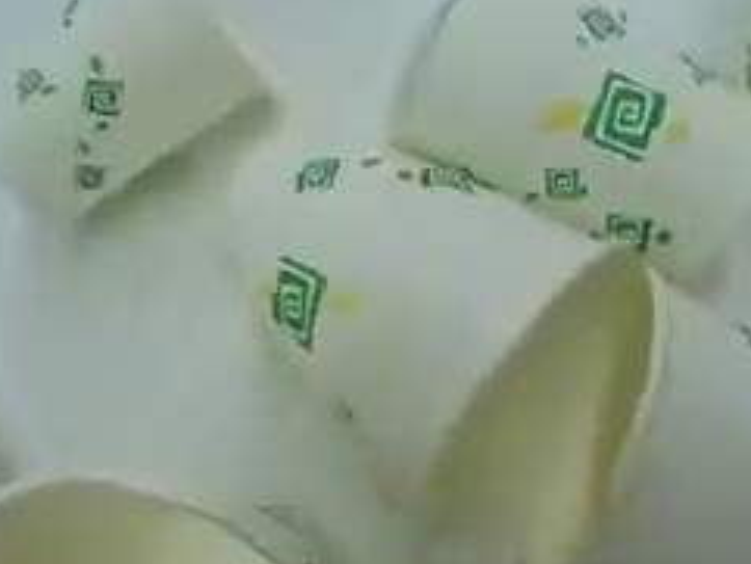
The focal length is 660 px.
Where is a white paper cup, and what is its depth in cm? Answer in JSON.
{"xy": [484, 338], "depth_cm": 11.0}
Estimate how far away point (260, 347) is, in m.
0.198
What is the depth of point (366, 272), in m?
0.128
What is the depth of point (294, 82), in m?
0.228
